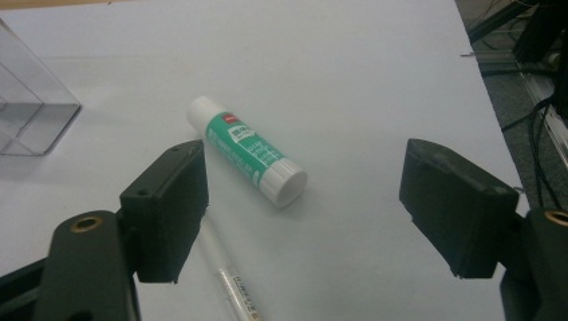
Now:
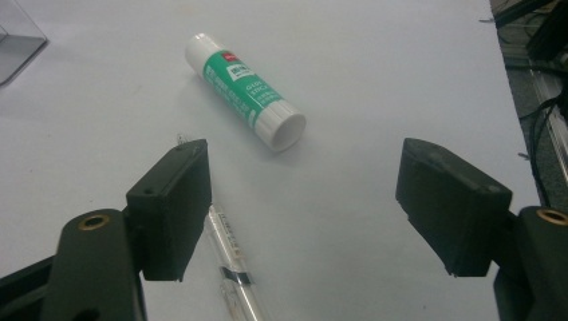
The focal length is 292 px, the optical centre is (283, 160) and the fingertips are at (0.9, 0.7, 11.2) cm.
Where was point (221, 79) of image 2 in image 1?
[224, 141]
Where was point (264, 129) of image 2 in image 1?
[269, 188]
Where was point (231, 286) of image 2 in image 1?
out of view
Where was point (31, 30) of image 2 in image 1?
[65, 96]
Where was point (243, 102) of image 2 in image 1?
[246, 163]
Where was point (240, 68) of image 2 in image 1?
[240, 130]
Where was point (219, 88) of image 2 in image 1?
[222, 150]
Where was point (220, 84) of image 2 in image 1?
[223, 146]
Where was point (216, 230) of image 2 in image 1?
[233, 295]
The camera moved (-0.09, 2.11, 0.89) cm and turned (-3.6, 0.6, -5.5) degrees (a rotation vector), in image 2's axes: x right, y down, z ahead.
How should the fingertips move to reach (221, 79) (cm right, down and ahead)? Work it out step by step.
Match in image 1: (224, 141)
Lens distortion: small
Without the rotation = (224, 141) rotated by (3.6, -0.6, 5.5) degrees = (223, 117)
Parallax in y = 117 - 79 = 38 px
Pixels from centre = 117 - 160 = -43 px
Depth = (focal length · move down - pixels from centre · move ahead) / parallax = (292 · 2.11 - (-43) · 0.89) / 38 = (616.12 - (-38.27)) / 38 = 654.39 / 38 = 17.2 cm
Right of the camera = (x - centre x) · depth / focal length = (221 - 283) · 17.2 / 292 = -3.7 cm
Down from the camera = (y - centre y) · depth / focal length = (79 - 160) · 17.2 / 292 = -4.8 cm
From the fingertips = (right, down, depth) - fingertips = (-3.7, -4.8, 17.2) - (0.9, 0.7, 11.2) = (-4.6, -5.5, 6.0) cm
Between the fingers? no
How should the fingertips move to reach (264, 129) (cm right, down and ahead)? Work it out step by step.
Match in image 1: (269, 188)
Lens distortion: small
Without the rotation = (269, 188) rotated by (3.6, -0.6, 5.5) degrees = (264, 168)
Parallax in y = 168 - 129 = 39 px
Pixels from centre = 168 - 160 = 8 px
Depth = (focal length · move down - pixels from centre · move ahead) / parallax = (292 · 2.11 - 8 · 0.89) / 39 = (616.12 - 7.12) / 39 = 609 / 39 = 15.6 cm
Right of the camera = (x - centre x) · depth / focal length = (264 - 283) · 15.6 / 292 = -1.0 cm
Down from the camera = (y - centre y) · depth / focal length = (129 - 160) · 15.6 / 292 = -1.7 cm
From the fingertips = (right, down, depth) - fingertips = (-1.0, -1.7, 15.6) - (0.9, 0.7, 11.2) = (-1.9, -2.4, 4.4) cm
Between the fingers? no
